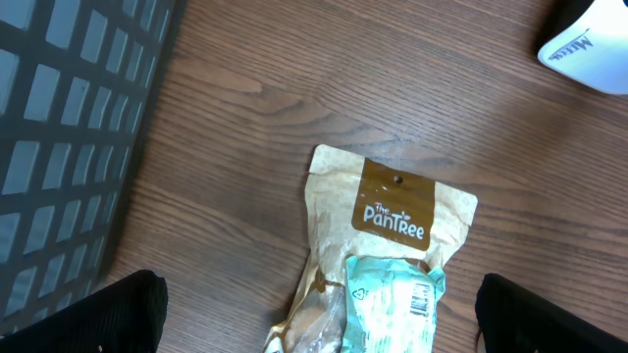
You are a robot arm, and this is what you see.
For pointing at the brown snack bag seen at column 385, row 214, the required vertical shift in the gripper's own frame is down.
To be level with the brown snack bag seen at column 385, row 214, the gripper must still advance 6 inches.
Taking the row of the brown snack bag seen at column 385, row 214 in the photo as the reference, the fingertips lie below it.
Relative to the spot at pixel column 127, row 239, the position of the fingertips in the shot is lower.
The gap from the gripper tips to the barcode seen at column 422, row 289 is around 7 inches.
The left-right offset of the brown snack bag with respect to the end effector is 2 inches to the right.
